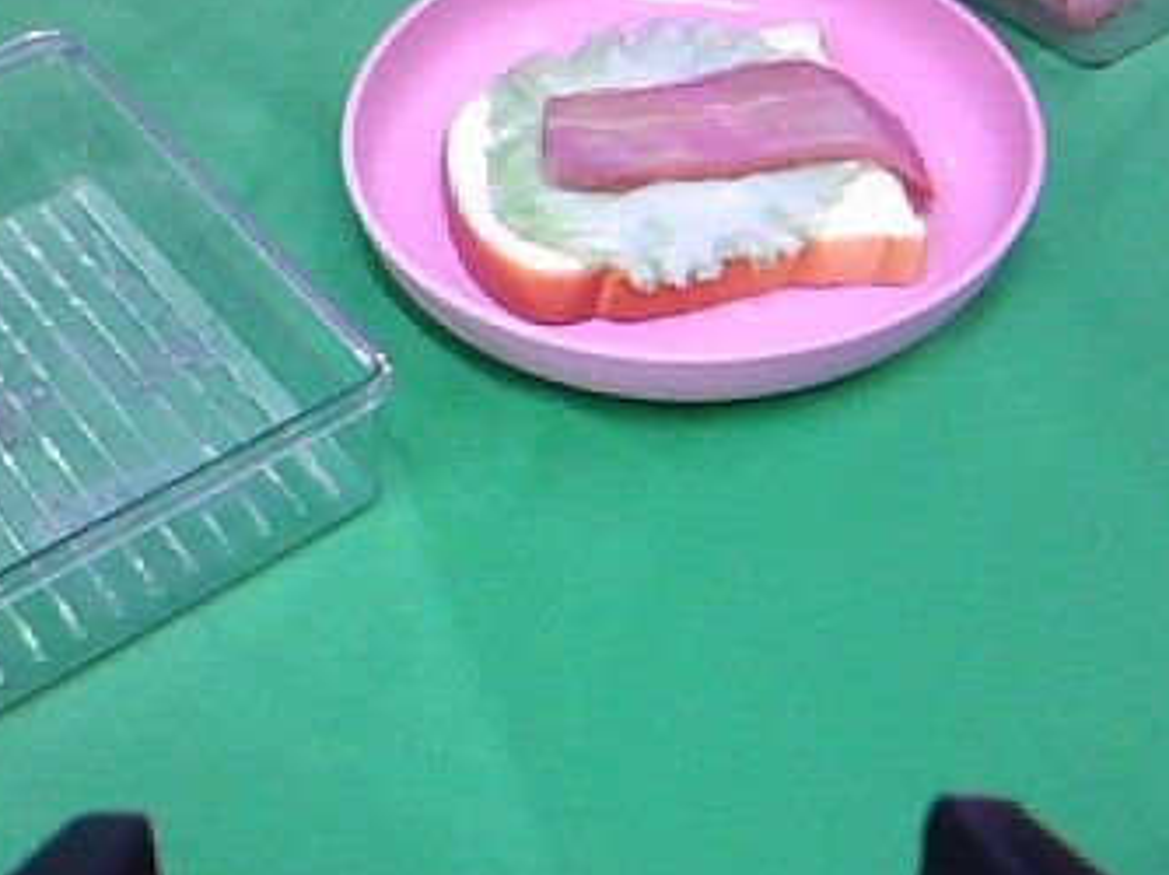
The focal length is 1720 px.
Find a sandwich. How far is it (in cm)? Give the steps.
Location: (670, 166)
Edges: (444, 197), (909, 136)
Size in pixels = sqrt((909 - 444)**2 + (197 - 136)**2) = 469 px
Actual size ~ 14.3 cm
Distance from the camera = focal length * actual size / size in pixels = 1720 * 14.3 / 469 = 52.4 cm
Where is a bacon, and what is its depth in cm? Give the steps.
Location: (771, 113)
Edges: (543, 117), (910, 137)
Size in pixels = sqrt((910 - 543)**2 + (137 - 117)**2) = 368 px
Actual size ~ 11.2 cm
Distance from the camera = focal length * actual size / size in pixels = 1720 * 11.2 / 368 = 52.3 cm
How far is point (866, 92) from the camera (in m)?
0.537
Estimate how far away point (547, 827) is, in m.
0.405
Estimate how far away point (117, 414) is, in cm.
49.3
